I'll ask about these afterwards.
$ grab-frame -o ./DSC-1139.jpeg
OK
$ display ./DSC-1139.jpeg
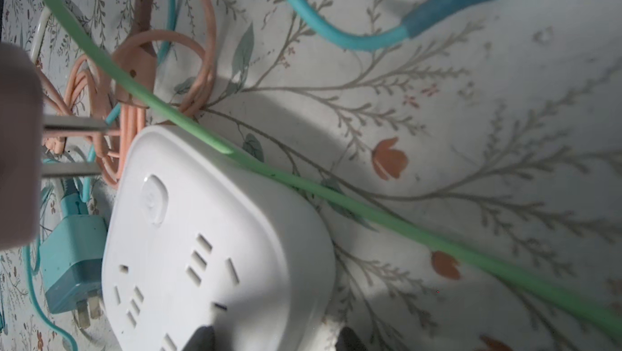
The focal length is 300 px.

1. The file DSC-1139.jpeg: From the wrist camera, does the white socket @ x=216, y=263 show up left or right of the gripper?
left
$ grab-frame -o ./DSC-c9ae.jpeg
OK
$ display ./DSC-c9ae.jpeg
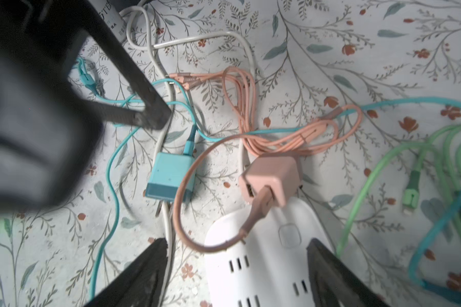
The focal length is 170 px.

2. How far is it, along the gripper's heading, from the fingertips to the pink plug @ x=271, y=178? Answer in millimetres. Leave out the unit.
41
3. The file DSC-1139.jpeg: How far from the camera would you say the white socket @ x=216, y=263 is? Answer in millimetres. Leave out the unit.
94
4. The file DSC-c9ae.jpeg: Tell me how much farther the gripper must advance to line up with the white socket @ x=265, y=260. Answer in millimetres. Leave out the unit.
20
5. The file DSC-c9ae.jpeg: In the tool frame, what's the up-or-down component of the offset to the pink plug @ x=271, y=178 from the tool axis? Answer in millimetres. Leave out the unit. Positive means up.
+14
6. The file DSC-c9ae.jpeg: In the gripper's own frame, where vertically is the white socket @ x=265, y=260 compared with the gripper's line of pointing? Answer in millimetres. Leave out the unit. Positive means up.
-43
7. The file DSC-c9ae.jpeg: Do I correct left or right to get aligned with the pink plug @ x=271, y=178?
right
